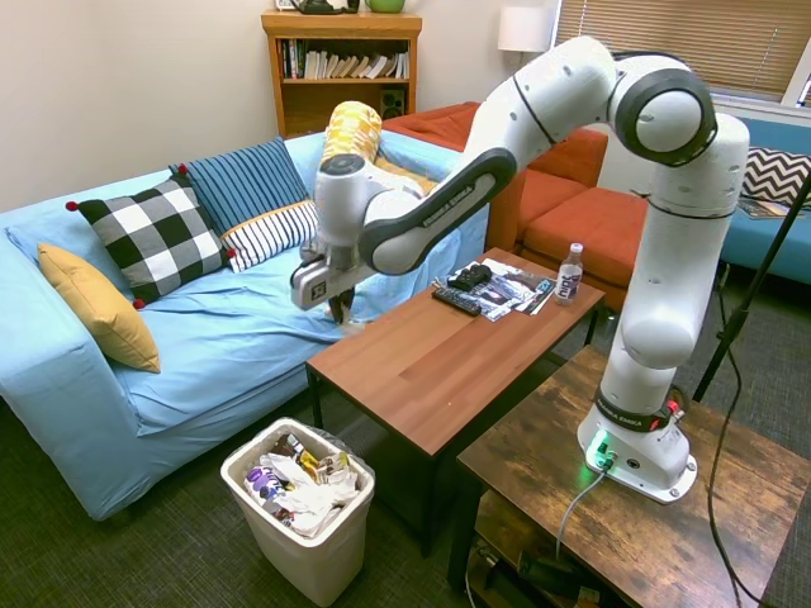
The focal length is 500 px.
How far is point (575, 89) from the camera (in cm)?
62.9
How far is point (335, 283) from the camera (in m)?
0.89
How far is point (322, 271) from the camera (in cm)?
84.9
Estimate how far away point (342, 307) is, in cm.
96.3
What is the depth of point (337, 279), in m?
0.89
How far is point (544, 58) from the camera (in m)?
0.65
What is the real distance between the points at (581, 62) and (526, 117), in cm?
8.7
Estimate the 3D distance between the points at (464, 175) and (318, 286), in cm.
33.4
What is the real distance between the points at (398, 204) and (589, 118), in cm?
28.7
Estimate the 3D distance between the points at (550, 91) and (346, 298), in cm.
50.6
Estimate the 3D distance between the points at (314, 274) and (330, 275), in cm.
3.5
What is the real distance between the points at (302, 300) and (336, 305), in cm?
10.2
